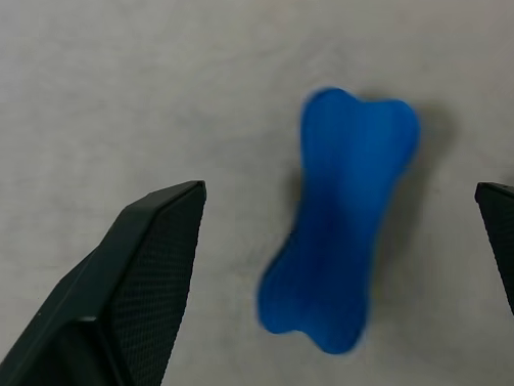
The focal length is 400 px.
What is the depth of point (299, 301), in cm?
10.8
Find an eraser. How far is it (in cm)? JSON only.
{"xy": [340, 217], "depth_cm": 11.0}
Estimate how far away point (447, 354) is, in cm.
10.4
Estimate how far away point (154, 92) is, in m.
0.143
